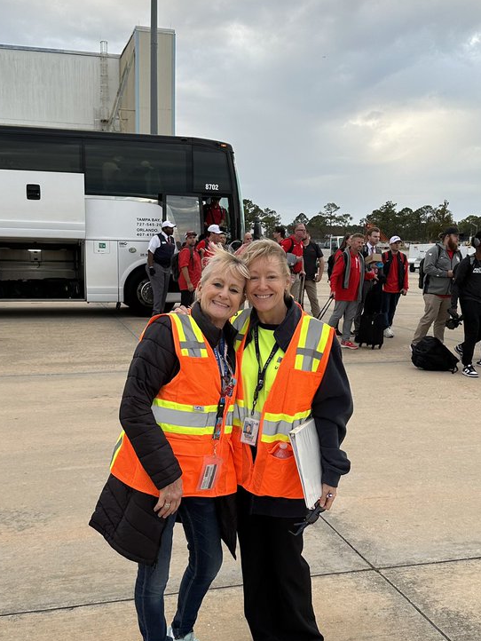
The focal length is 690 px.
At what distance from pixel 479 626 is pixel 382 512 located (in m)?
1.22

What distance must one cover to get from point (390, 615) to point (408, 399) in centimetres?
414

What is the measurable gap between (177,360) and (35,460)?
3.07 meters

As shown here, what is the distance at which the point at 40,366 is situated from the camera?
27.1ft

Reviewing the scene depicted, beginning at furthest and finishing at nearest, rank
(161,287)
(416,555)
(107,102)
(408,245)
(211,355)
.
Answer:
(408,245)
(107,102)
(161,287)
(416,555)
(211,355)

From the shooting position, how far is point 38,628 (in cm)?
282

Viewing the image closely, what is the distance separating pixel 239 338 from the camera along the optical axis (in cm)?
247

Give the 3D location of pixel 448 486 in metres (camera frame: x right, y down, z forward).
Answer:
(1.37, 1.10, 4.50)

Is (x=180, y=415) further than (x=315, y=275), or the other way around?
(x=315, y=275)

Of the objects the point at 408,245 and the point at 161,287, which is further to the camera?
the point at 408,245

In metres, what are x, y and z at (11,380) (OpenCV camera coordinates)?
(-2.46, 0.65, 7.45)

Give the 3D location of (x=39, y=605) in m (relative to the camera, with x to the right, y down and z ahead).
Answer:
(-0.88, 1.25, 3.00)

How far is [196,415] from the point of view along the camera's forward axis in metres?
2.31

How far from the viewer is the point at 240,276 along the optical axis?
7.58 feet

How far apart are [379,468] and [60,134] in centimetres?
1065

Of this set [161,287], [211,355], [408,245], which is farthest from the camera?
[408,245]

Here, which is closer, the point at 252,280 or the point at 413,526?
the point at 252,280

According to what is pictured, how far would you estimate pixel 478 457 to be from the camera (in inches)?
201

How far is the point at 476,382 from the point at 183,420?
617 cm

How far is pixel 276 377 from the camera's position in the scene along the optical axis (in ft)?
7.78

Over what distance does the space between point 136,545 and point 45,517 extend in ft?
6.19

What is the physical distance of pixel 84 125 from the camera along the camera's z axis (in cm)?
3720

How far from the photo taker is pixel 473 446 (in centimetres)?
539
